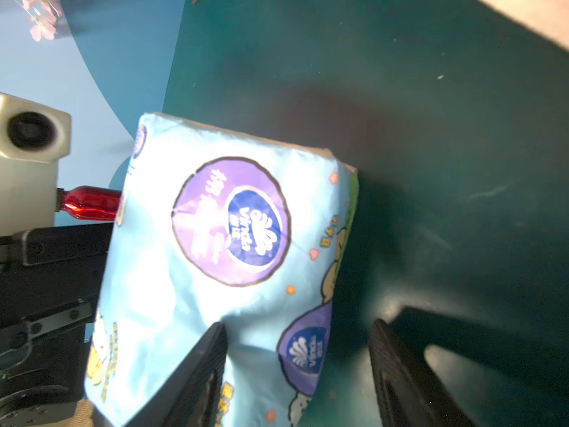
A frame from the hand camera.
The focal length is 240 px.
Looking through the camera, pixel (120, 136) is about 0.507m away.
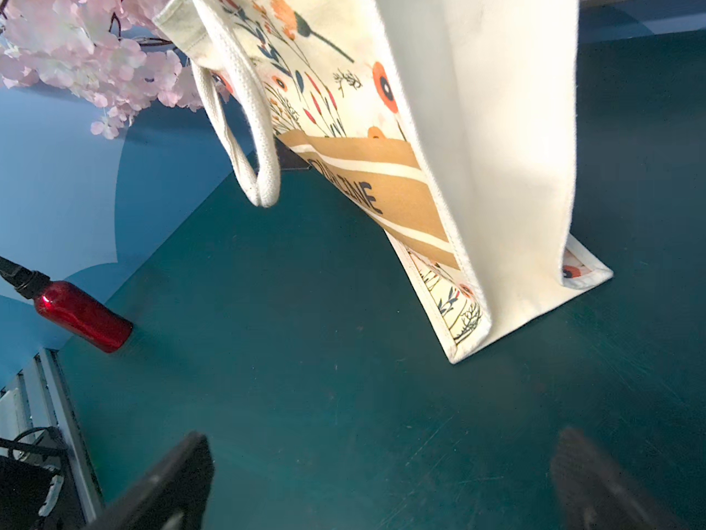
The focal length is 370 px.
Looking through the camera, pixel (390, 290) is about 0.384m away.
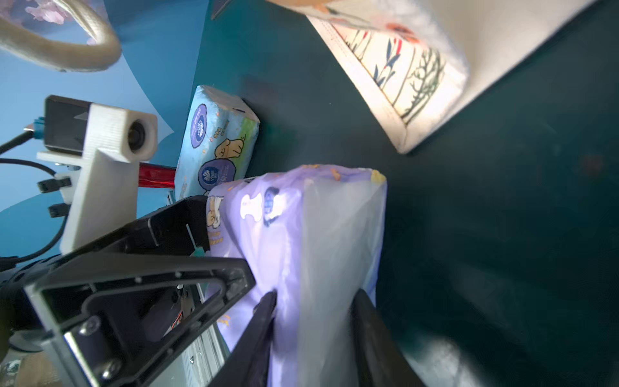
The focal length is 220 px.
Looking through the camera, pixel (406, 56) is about 0.118m away.
